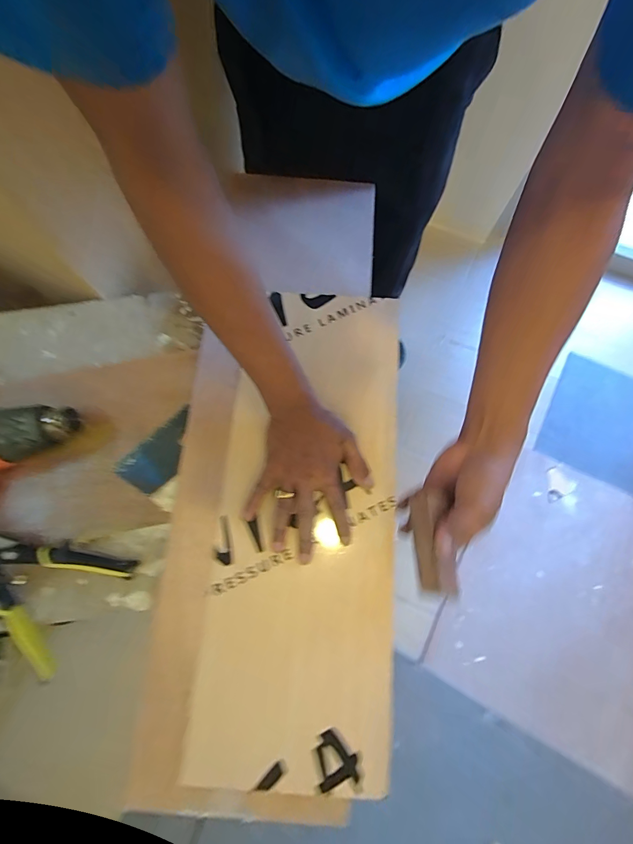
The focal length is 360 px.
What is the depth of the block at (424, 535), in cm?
39.3
